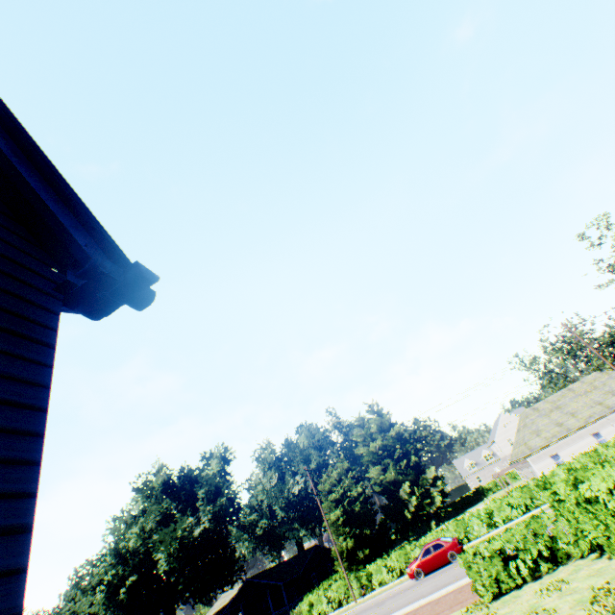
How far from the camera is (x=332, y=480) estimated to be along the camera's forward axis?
4750 centimetres

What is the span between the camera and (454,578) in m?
19.8

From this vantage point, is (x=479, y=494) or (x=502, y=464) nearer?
(x=479, y=494)

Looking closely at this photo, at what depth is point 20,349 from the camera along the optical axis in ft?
6.64

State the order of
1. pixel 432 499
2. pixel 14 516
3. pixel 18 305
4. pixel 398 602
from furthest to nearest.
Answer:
pixel 432 499 > pixel 398 602 > pixel 18 305 > pixel 14 516

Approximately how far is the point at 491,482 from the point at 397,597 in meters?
50.6

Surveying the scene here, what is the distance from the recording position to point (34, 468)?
5.66 feet

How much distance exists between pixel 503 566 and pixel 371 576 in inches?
797

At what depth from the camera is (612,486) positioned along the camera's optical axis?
360 inches

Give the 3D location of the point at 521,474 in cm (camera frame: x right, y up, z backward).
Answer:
(2946, -2298, -4238)

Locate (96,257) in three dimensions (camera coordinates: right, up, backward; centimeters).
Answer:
(-174, 42, -254)

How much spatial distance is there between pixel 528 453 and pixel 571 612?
31717 mm

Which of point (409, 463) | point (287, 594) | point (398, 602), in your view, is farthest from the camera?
point (409, 463)

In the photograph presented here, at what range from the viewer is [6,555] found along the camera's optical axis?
144 centimetres

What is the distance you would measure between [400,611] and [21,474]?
20.7m

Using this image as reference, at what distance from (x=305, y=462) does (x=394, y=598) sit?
1669 inches

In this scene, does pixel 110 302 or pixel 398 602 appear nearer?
pixel 110 302

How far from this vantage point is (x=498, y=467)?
3024 inches

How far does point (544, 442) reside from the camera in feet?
117

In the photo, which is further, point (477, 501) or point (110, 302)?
point (477, 501)

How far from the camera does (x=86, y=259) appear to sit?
253 cm

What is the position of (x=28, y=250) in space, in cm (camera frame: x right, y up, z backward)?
(-230, 47, -253)

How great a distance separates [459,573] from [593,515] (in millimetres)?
13653
